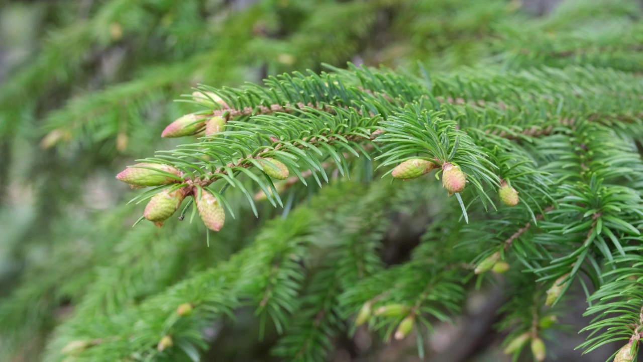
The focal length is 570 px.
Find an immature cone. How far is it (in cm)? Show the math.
Position in the image: (148, 174)
Edges: (116, 176), (180, 174)
Apparent span = √((180 - 116)² + (176 - 174)²) = 64 px
Actual span ≈ 2.1 cm
Depth = focal length · actual span / apparent span = 570 · 2.1 / 64 = 18.7 cm
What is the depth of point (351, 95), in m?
0.237
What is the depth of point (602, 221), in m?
0.218
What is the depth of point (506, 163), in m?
0.215
